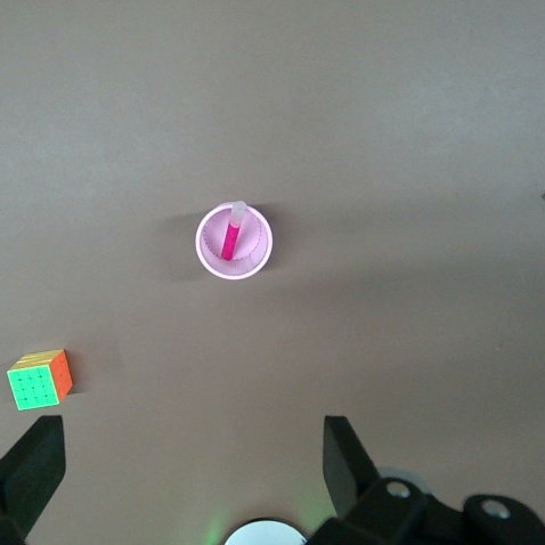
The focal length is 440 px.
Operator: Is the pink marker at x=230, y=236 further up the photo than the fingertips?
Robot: yes
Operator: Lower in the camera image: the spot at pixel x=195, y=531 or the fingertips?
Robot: the spot at pixel x=195, y=531
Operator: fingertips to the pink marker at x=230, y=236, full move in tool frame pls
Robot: right by 2.0cm, up by 7.7cm and forward by 40.1cm
